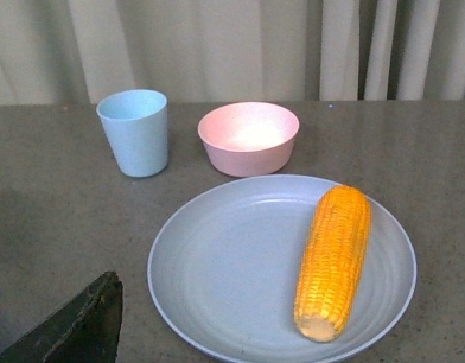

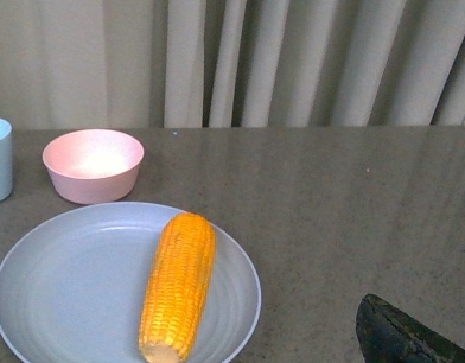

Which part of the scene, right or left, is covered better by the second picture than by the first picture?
right
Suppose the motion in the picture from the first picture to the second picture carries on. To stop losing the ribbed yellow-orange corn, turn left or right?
left
